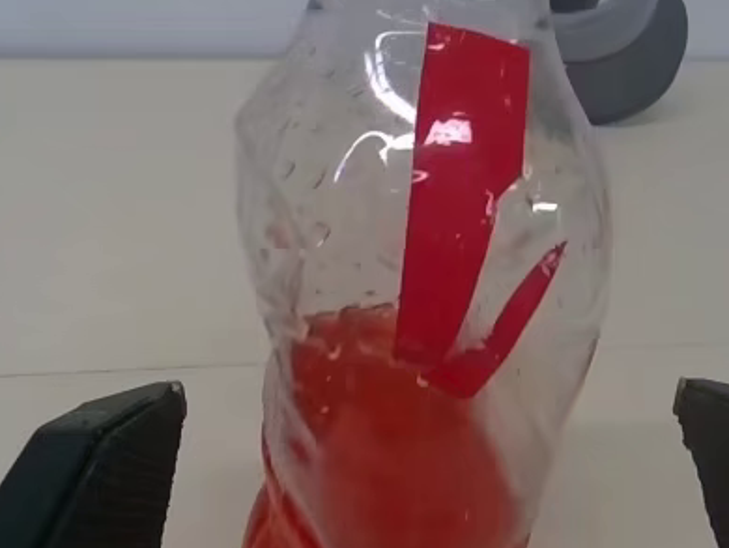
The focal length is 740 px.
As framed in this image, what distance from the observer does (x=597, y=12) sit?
1.408 feet

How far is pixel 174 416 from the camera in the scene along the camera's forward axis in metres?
0.100

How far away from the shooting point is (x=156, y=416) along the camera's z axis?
0.092 metres

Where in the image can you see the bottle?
(423, 264)

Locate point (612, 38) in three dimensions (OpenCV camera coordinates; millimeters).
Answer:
(140, -133, 426)

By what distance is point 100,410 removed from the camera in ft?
0.275

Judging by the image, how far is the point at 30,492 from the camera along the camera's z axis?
6.6 centimetres

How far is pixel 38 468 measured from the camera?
0.070m

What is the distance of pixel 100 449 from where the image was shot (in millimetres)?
73

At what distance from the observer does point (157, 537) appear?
8.7 centimetres

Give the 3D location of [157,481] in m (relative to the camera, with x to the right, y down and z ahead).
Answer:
(-0.026, 0.026, 0.089)
